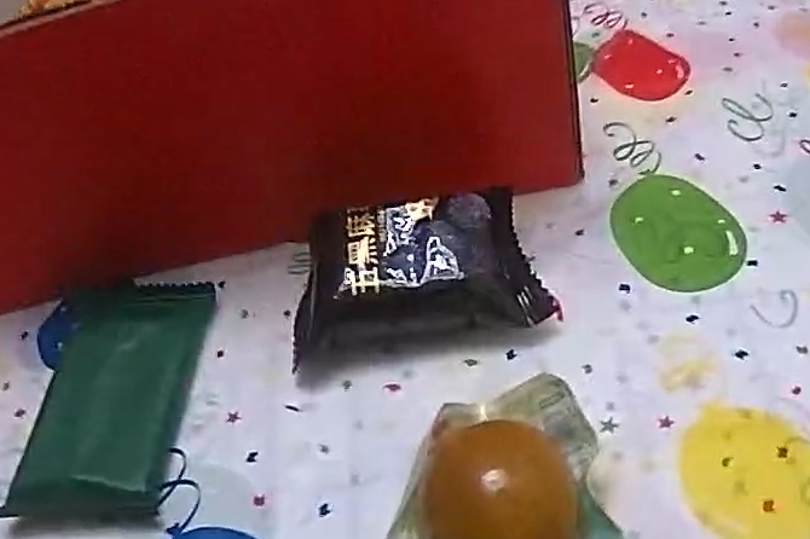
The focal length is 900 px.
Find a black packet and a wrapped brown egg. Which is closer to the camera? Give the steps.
Black packet: pixel (418, 265), depth ≈ 24.8 cm
Wrapped brown egg: pixel (504, 514), depth ≈ 18.9 cm
Depths: 18.9 < 24.8
Closer: wrapped brown egg
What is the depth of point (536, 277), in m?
0.250
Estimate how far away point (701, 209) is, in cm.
28.6
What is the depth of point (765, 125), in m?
0.315
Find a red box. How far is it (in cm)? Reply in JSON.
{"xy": [190, 150], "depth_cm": 25.6}
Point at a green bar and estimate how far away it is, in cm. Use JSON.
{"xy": [111, 399], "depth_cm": 24.5}
